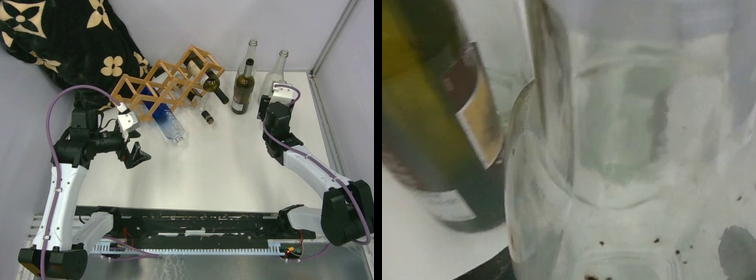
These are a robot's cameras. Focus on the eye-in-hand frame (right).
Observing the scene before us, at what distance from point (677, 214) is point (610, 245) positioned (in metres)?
0.015

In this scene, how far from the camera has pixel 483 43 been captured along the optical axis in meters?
0.312

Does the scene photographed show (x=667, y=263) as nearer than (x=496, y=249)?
Yes

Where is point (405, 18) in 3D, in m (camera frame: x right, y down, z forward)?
(-0.063, -0.047, 0.194)

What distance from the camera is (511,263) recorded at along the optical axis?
105 millimetres

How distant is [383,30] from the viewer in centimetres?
19.0

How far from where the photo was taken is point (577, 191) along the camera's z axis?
0.293 ft

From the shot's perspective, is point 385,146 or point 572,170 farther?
point 385,146

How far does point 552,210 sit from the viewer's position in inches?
3.65

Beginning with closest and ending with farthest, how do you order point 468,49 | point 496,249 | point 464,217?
point 468,49
point 464,217
point 496,249

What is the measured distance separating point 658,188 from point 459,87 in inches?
6.28

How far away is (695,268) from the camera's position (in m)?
0.087

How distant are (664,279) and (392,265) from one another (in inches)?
12.03

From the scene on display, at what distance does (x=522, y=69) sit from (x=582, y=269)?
287mm

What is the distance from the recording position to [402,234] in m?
0.358

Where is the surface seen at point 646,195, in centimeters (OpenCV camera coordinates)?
(1.5, 1.1, 8.6)

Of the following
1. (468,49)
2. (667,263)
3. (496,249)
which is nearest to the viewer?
(667,263)

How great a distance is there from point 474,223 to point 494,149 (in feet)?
0.252

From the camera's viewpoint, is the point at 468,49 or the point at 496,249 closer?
the point at 468,49

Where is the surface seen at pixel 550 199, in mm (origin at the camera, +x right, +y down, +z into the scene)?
(-4, 12, 93)

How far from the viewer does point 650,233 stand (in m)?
0.086

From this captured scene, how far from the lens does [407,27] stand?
0.195m

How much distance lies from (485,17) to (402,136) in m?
0.109
